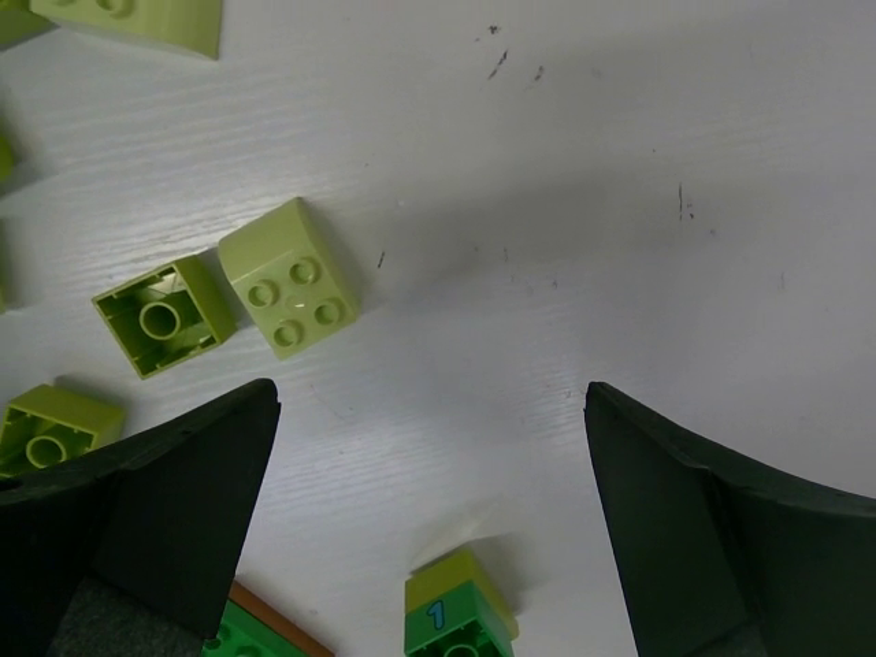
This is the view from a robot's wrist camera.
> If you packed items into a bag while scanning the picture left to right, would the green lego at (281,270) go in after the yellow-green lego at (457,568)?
no
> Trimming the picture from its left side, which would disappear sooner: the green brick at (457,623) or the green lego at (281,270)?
the green lego
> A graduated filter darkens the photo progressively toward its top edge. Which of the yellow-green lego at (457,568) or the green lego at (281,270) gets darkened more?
the green lego
